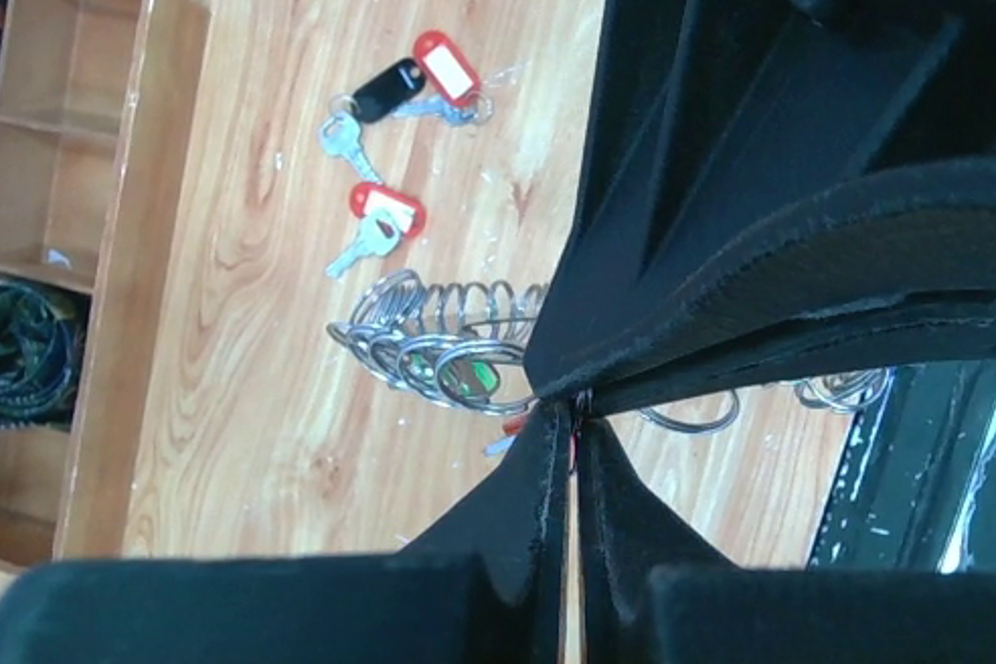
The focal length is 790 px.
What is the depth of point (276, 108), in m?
0.463
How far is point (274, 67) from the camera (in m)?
0.462
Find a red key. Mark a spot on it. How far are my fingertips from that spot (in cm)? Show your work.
Where the fingertips would meet: pixel (573, 421), depth ≈ 14.9 cm
Red key: pixel (450, 71), depth ≈ 43.9 cm
Ahead = object depth − fingertip depth = 43.9 − 14.9 = 29.0 cm
Right of the fingertips ≈ -7.0 cm
Down from the fingertips ≈ -15.8 cm
Distance = √(ahead² + right² + down²) = √(29.0² + (-7.0)² + (-15.8)²) = 33.8 cm
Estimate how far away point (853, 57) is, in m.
0.084
